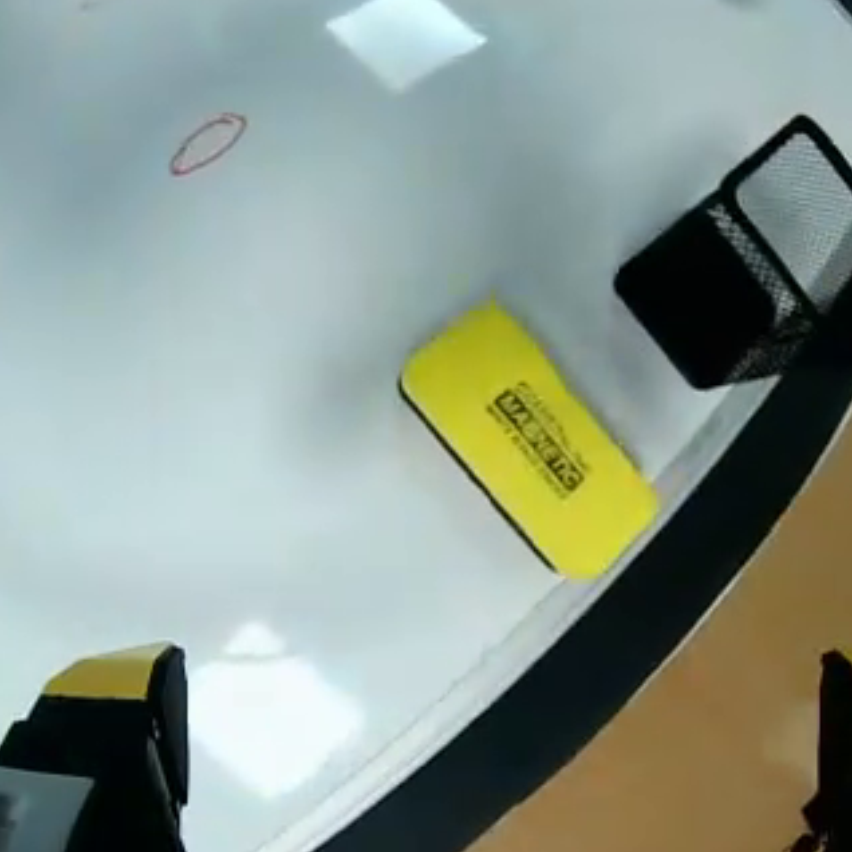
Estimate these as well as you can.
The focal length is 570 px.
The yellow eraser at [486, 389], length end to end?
4.3 inches
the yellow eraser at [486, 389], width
2.0 inches
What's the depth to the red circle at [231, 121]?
8.6 inches
